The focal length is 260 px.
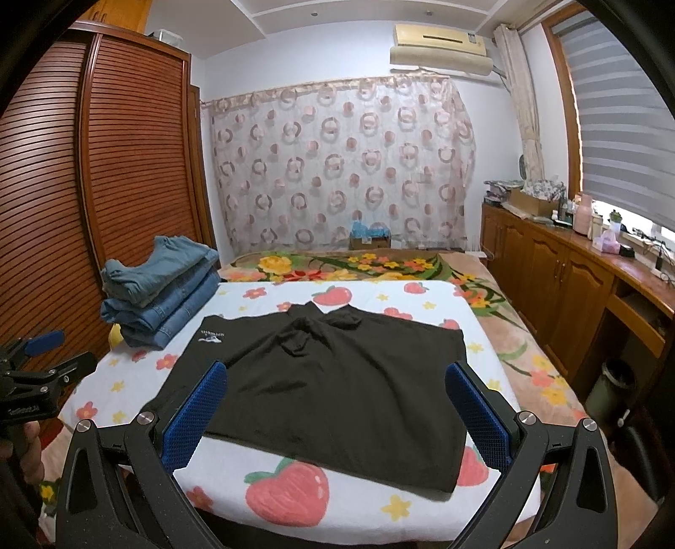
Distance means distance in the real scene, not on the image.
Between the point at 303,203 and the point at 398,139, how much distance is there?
0.96 metres

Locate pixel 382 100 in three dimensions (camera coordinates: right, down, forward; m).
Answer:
(0.402, -1.580, 1.803)

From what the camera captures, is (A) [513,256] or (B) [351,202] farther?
(B) [351,202]

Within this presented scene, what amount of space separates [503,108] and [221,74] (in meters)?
2.56

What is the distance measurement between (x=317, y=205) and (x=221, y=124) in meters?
1.21

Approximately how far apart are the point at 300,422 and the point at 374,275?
105.9cm

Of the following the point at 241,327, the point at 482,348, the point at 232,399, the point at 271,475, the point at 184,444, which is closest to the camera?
the point at 184,444

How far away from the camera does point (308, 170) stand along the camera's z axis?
213.1 centimetres

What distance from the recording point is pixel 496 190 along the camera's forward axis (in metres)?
1.80

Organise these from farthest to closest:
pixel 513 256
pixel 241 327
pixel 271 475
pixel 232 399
pixel 513 256
pixel 241 327
pixel 232 399
pixel 271 475

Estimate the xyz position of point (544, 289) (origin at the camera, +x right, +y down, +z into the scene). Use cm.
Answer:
(126.2, -3.4, 129.0)

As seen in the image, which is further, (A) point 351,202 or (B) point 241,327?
(A) point 351,202

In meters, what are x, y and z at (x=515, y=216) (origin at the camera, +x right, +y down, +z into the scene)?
(1.270, -0.551, 1.552)

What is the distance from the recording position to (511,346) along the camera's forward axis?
0.60m

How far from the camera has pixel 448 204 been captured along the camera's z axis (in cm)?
206.4

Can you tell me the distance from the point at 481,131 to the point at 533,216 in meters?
0.92

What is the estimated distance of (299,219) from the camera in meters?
2.31

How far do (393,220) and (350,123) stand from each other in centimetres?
89.4

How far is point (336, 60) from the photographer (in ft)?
5.52

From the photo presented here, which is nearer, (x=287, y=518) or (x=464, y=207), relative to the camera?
(x=287, y=518)

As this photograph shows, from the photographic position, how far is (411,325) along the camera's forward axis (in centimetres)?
34.2

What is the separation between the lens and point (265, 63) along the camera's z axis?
174.2 cm

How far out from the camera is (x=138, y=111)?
2.516 feet
